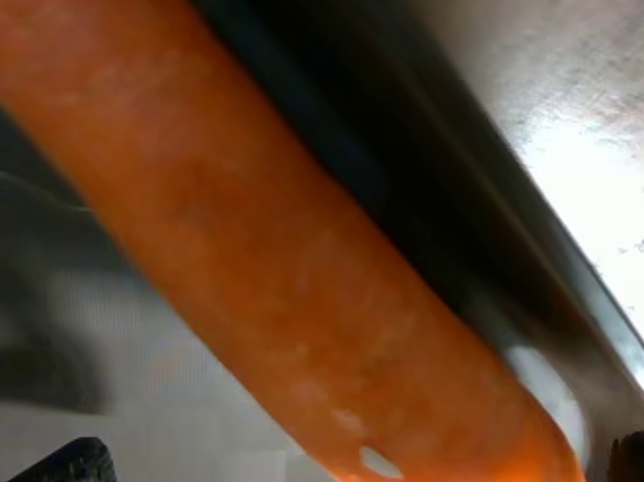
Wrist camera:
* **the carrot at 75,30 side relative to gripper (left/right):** Left.
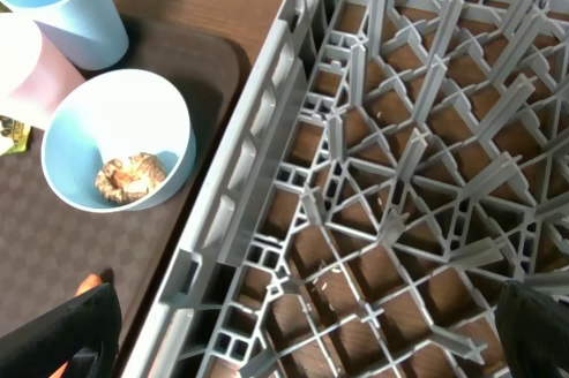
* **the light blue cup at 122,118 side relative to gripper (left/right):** Left.
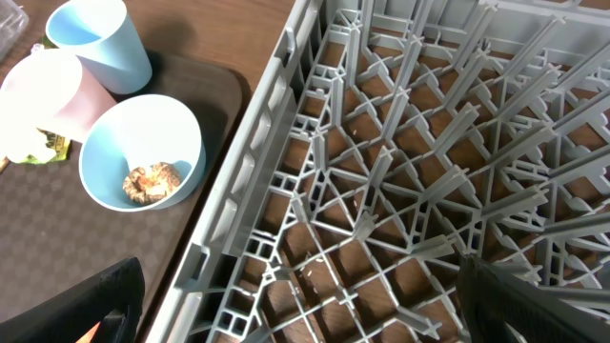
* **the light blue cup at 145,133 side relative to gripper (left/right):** Left.
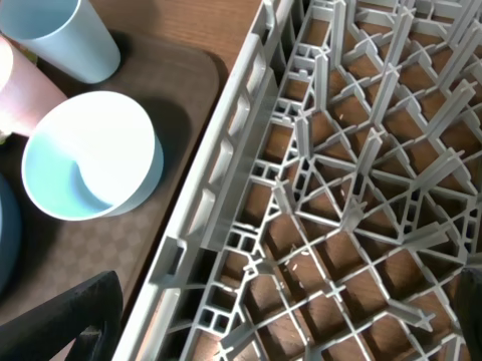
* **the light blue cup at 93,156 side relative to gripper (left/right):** Left.
